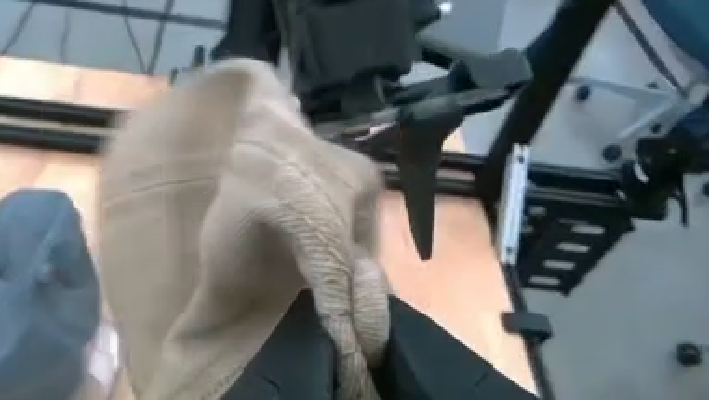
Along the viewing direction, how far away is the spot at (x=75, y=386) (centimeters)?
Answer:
43.2 cm
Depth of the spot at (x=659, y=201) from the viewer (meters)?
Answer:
0.929 m
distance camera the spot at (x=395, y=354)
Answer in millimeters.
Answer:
83 mm
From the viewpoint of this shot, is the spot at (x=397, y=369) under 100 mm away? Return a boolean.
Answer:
true
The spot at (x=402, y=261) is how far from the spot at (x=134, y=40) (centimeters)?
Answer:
200.2 cm
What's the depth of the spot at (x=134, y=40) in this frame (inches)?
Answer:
93.2 in
